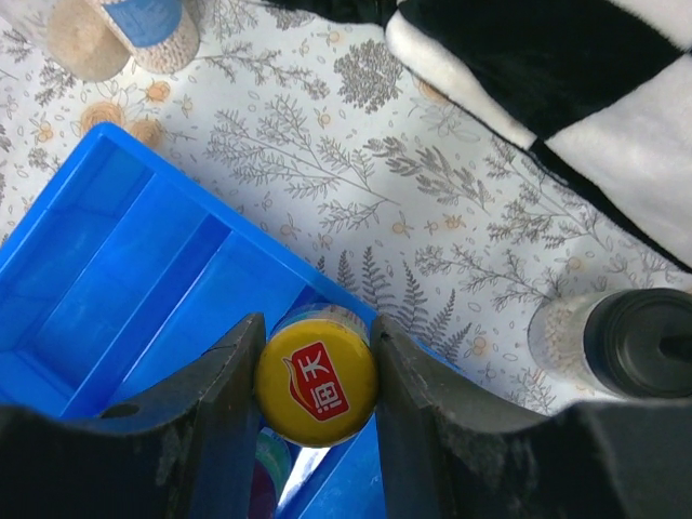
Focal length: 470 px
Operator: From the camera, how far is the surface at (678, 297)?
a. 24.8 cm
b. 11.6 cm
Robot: a. 24.8 cm
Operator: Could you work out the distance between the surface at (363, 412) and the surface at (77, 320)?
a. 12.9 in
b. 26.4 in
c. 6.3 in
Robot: a. 12.9 in
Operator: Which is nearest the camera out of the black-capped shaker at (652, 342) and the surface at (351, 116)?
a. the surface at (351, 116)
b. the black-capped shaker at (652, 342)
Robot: b. the black-capped shaker at (652, 342)
